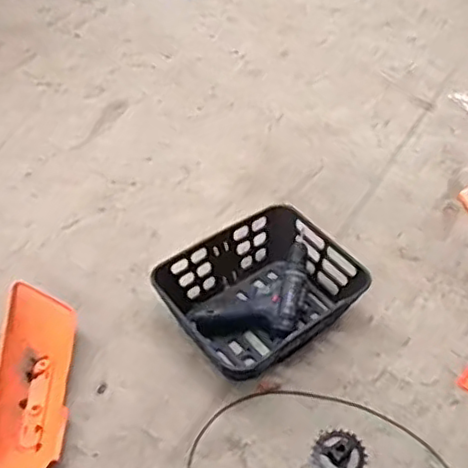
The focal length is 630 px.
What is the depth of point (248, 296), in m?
1.079
